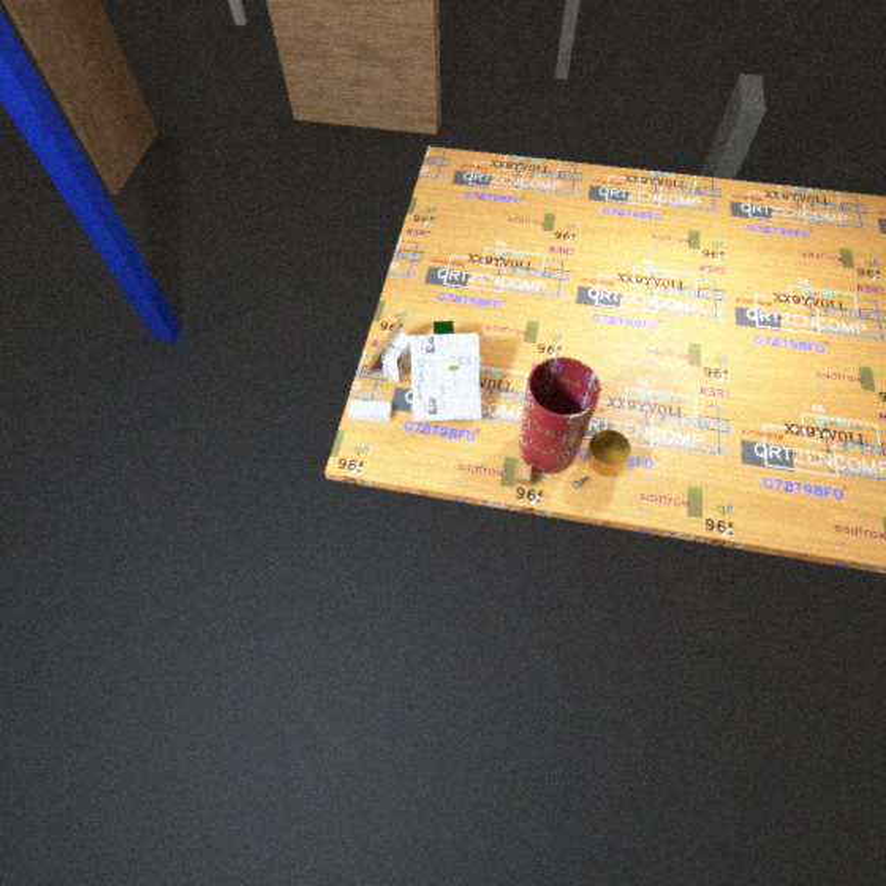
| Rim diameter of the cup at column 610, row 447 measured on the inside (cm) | 7.6 |
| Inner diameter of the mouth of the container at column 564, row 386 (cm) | 11.4 |
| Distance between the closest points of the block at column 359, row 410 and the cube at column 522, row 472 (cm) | 26.7 |
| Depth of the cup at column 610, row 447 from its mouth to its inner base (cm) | 5.4 |
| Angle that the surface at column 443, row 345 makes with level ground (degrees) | 36 |
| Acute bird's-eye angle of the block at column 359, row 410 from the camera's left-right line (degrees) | 5 |
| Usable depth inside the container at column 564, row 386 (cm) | 20.9 |
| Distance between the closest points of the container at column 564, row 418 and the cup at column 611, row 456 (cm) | 1.2 |
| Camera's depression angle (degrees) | 60 |
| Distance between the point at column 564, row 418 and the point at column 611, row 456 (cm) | 24.0 |
